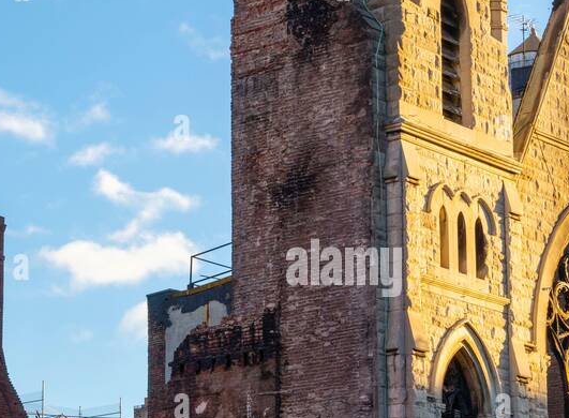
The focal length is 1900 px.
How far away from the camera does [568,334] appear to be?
41.1 meters

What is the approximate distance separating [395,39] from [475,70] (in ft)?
8.99

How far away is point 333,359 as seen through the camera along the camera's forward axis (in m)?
35.0

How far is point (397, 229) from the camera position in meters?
35.2

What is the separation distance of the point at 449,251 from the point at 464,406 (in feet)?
10.0

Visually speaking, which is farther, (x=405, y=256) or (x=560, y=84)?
(x=560, y=84)

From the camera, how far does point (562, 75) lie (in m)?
41.8

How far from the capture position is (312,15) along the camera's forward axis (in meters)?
37.3

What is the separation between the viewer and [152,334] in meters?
53.8

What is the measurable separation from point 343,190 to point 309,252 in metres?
1.35

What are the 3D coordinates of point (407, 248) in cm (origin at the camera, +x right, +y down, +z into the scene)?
(227, 72, 3503)

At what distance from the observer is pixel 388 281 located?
34939 mm

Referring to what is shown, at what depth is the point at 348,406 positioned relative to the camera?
34518mm

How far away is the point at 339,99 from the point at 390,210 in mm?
2497

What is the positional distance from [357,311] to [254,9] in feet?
23.2

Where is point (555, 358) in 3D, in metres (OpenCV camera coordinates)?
(5.93, 3.27, 41.31)

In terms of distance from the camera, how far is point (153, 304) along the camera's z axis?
5439 centimetres

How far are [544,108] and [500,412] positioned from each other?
755 centimetres

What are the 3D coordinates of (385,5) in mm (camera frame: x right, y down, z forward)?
(1942, -3901, 36774)
